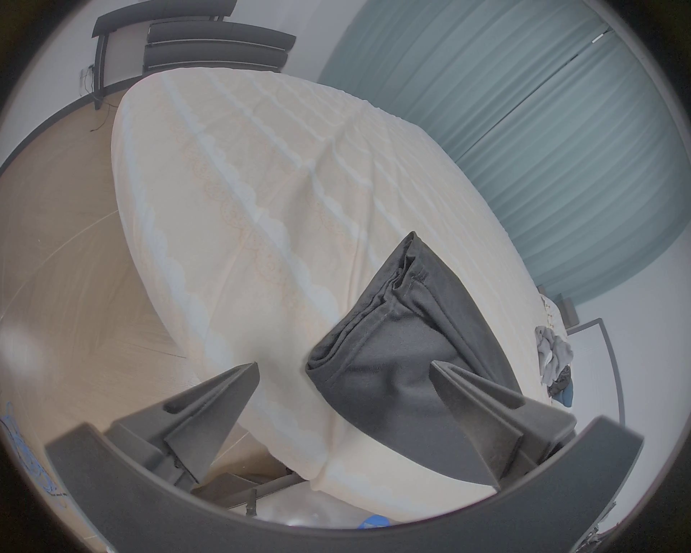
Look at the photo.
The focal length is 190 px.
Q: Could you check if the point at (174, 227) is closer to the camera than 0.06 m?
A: nope
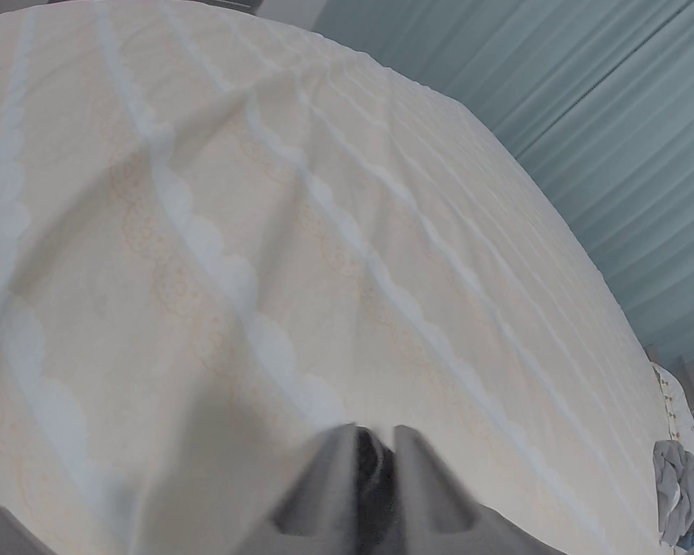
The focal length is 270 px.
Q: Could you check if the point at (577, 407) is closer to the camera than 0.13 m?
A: nope
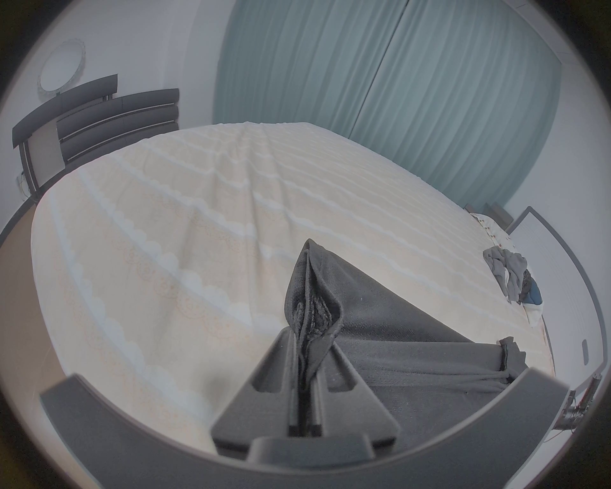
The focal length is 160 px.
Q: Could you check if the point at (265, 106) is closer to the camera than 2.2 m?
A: yep
